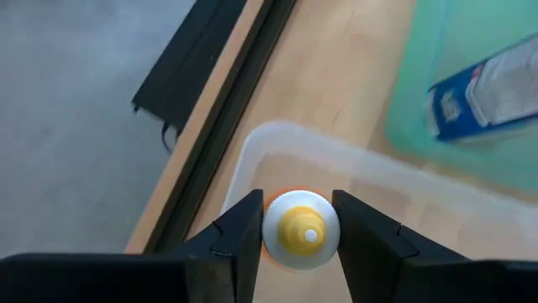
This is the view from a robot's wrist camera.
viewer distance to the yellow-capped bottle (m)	0.085
